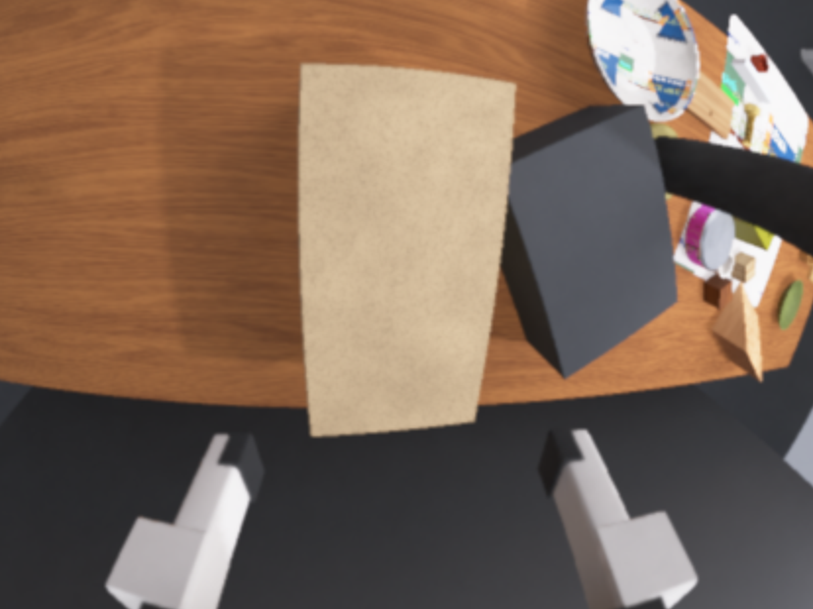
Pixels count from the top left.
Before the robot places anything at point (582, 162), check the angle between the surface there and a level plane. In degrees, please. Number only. 0
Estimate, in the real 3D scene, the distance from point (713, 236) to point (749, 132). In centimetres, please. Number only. 18
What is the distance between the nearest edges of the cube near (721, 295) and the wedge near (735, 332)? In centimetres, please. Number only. 5
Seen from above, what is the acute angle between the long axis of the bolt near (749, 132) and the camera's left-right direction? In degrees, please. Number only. 78
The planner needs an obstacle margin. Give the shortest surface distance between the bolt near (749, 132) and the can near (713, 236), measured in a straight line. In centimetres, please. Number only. 11
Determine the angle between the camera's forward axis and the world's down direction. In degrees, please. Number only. 26
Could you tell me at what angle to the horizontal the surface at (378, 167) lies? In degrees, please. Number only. 0
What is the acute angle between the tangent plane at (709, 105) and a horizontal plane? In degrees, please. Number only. 1
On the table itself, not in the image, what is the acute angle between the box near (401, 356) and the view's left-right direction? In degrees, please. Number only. 87
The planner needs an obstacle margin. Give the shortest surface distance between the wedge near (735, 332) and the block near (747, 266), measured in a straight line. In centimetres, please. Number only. 2
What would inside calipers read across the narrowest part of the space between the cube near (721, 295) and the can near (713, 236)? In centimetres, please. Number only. 4
